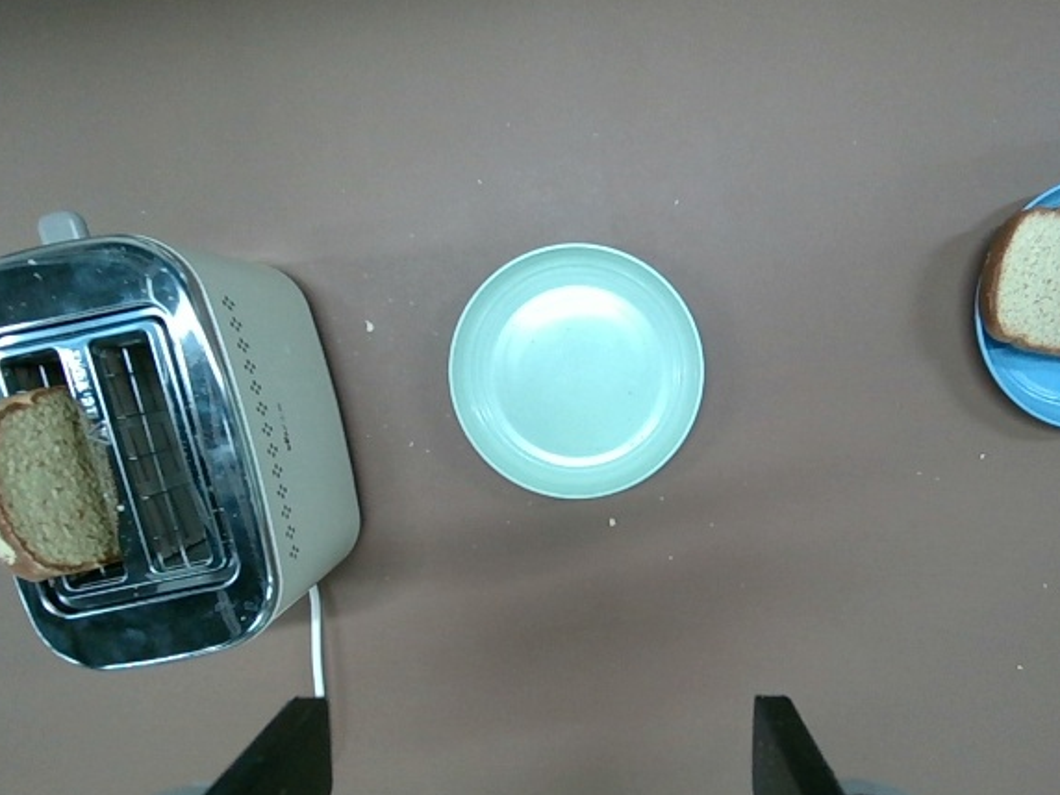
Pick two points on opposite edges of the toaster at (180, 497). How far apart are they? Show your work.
True span ≈ 24.3 cm
Endpoints: (146, 239), (202, 654)
Apparent span = √((202 - 146)² + (654 - 239)²) = 419 px
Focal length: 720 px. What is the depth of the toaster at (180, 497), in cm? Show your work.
Depth = focal length · true span / apparent span = 720 · 24.3 / 419 = 41.8 cm
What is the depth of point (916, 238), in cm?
57.1
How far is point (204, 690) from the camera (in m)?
0.621
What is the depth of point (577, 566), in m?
0.608
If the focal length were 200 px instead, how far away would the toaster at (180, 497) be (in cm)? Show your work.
Depth = focal length · true span / apparent span = 200 · 24.3 / 419 = 11.6 cm
